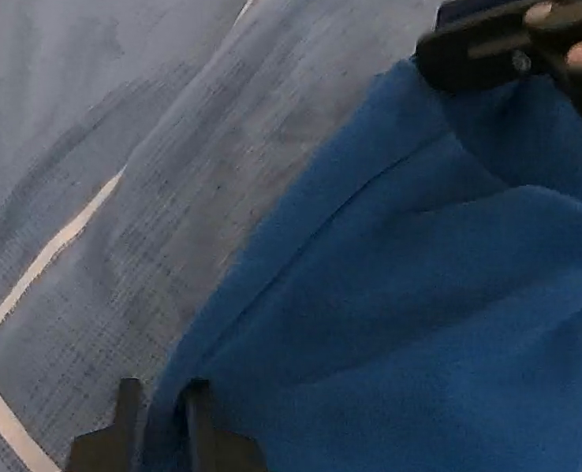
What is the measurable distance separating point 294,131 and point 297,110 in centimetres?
1.0

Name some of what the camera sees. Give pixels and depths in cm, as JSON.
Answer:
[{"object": "pants", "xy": [386, 335], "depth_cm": 12.9}]

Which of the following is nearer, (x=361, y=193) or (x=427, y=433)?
(x=427, y=433)

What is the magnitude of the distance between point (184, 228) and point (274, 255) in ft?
0.141

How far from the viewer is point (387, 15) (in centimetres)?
19.7

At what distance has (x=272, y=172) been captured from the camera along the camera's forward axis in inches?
6.53

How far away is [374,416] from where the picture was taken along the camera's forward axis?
4.71 inches

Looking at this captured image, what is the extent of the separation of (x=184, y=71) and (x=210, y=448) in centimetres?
15.2

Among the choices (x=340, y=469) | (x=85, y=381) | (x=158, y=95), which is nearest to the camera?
(x=340, y=469)

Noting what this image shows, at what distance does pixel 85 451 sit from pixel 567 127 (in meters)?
0.169

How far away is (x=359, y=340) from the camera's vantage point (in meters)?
0.129

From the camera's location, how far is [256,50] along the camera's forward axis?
0.624 feet

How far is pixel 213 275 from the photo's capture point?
0.151 meters

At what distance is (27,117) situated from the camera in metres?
0.178

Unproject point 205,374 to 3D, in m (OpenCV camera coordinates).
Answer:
(-0.021, 0.035, 0.119)

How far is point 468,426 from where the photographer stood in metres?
0.116

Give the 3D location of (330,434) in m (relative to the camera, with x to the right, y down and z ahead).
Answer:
(0.012, 0.050, 0.118)

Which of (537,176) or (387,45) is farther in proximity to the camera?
(387,45)
